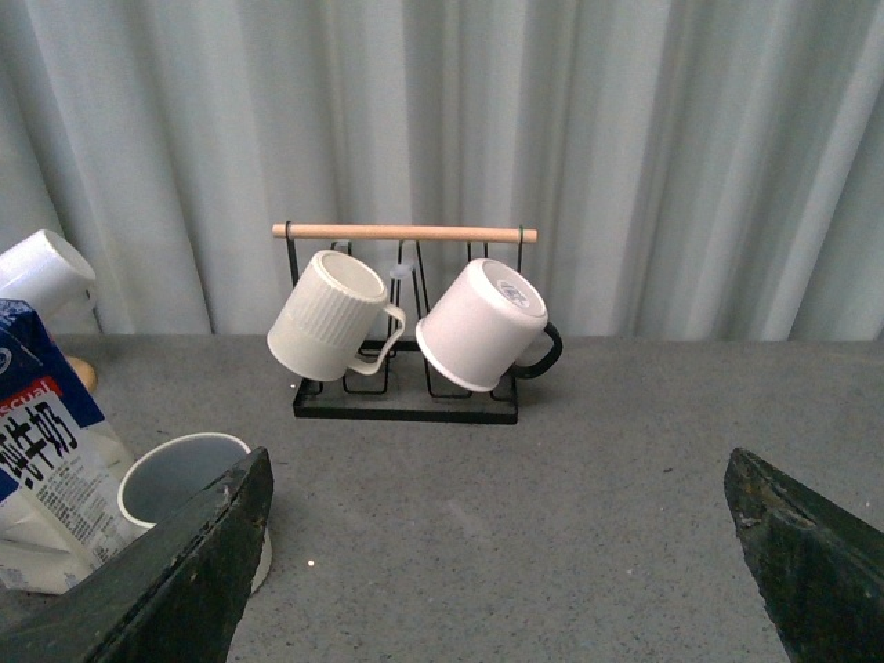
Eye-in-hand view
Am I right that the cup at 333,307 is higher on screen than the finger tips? yes
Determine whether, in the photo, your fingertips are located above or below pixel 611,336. below
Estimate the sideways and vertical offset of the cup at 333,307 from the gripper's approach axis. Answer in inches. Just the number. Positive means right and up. (-4.0, -5.6)
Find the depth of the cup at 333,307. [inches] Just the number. 18.5
